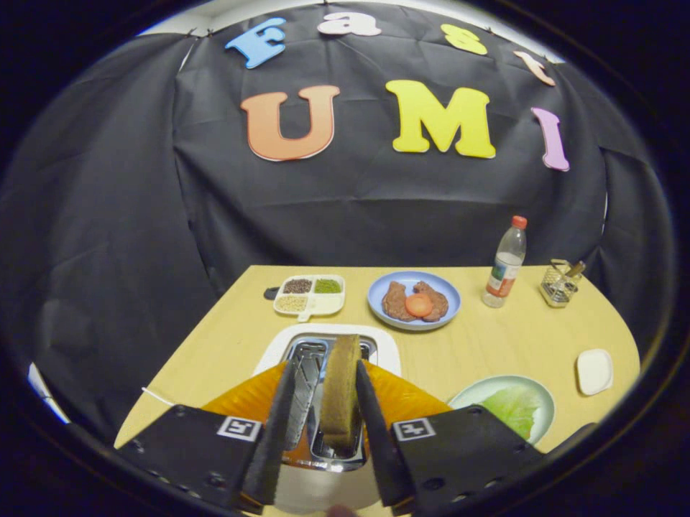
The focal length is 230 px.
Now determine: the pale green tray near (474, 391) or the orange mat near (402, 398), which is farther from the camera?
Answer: Probably the pale green tray.
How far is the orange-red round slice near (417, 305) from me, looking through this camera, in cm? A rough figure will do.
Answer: Roughly 47 cm.
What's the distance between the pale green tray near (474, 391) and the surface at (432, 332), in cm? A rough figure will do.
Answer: Straight line: 19 cm.
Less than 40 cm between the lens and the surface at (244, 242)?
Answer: no
